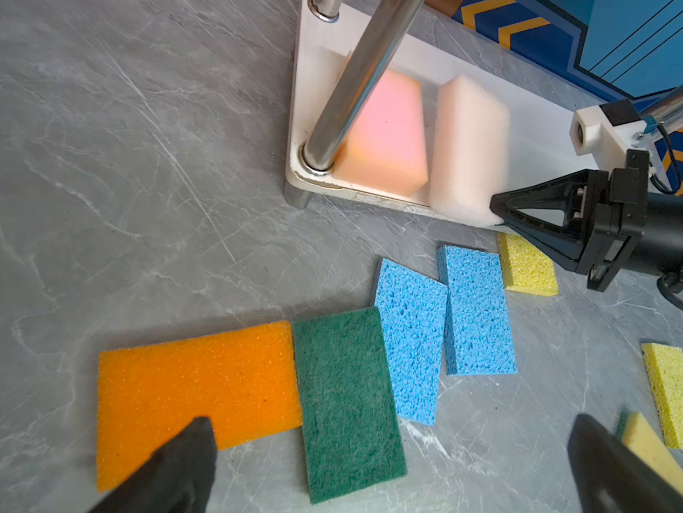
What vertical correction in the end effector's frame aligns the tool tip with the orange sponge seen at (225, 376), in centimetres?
10.3 cm down.
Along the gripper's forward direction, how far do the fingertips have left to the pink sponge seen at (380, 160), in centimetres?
About 20.8 cm.
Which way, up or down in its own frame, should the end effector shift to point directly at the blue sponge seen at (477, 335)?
Down.
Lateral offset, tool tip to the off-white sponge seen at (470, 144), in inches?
2.7 in right.
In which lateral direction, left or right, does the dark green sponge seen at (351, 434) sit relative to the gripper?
Left.
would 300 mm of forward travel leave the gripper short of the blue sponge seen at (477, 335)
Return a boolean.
False
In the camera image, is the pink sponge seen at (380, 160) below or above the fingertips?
Above.
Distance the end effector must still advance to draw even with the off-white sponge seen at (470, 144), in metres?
About 0.243 m.
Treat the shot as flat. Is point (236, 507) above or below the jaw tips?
Below.
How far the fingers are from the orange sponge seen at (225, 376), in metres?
About 0.191 m.
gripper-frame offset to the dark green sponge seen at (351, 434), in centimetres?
2.9 cm left, 15.4 cm down, 11.2 cm forward.
